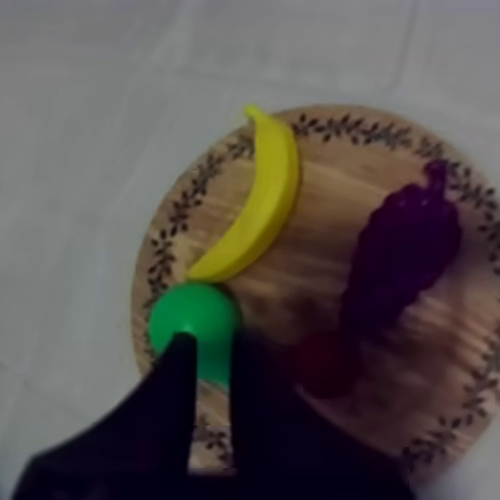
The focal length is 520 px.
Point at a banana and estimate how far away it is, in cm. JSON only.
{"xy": [250, 234], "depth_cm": 37.6}
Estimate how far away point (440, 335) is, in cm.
34.3
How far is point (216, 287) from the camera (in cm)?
41.1
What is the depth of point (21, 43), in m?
0.558
